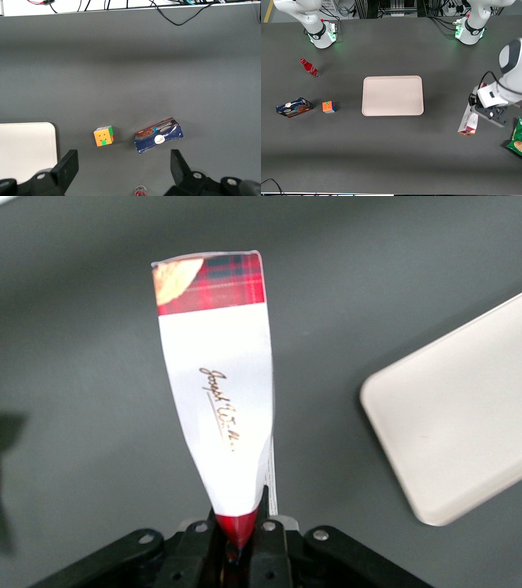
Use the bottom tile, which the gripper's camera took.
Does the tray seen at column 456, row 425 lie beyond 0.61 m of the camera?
no
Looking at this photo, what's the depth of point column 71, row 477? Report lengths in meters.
0.406 m
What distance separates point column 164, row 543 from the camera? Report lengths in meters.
0.112 m
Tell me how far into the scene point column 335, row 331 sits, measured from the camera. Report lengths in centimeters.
44.9 cm
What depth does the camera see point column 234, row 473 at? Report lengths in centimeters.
12.4 cm
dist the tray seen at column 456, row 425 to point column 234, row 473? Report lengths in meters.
0.471 m
